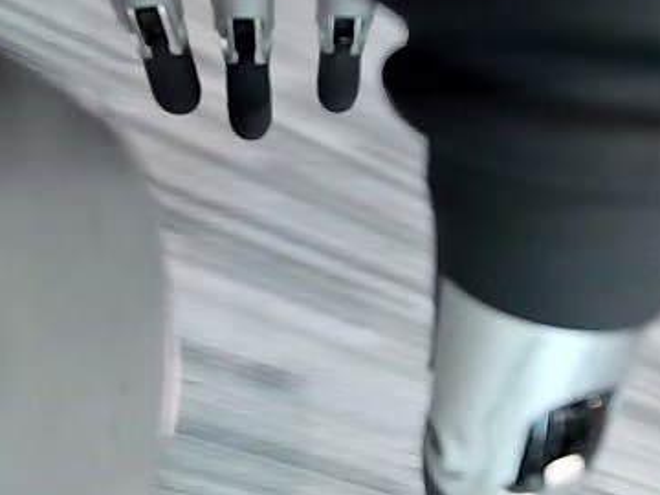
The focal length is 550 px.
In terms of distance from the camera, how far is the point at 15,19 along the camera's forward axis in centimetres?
49.5

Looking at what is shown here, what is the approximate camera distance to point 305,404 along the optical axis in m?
0.598

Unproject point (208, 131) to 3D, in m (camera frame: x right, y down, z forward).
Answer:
(-0.127, -0.122, 0.565)

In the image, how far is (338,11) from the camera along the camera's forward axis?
0.455 ft

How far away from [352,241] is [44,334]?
46.4 centimetres

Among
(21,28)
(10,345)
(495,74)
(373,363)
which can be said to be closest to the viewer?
(495,74)

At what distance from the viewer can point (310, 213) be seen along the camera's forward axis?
608 mm

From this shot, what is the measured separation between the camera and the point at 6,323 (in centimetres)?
12.7

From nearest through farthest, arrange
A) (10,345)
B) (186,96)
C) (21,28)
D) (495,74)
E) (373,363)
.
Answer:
1. (495,74)
2. (10,345)
3. (186,96)
4. (21,28)
5. (373,363)

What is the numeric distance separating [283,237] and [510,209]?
0.536 meters

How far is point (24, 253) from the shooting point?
0.463ft

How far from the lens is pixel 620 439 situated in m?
0.790

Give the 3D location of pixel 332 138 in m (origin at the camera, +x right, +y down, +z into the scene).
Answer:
(0.003, -0.126, 0.626)

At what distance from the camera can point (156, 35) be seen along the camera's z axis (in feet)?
0.478

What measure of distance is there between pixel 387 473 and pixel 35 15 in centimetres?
59.9

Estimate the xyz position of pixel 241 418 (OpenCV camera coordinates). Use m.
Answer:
(-0.091, 0.174, 0.571)

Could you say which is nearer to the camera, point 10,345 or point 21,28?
point 10,345

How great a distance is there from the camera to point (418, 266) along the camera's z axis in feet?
2.176

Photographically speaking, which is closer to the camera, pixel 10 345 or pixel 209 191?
pixel 10 345

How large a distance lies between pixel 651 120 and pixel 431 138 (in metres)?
0.022

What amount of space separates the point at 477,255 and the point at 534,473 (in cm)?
3.3

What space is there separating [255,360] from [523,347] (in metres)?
0.529

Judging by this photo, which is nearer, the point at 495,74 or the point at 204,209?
the point at 495,74
